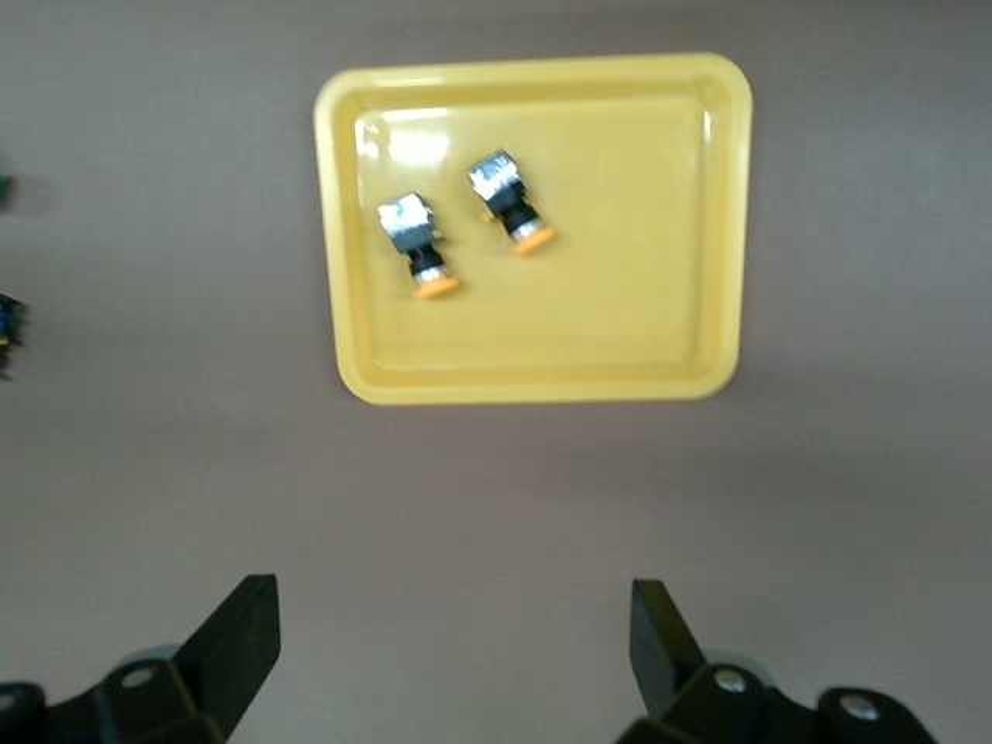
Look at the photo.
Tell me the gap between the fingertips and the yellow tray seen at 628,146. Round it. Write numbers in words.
forty-one centimetres
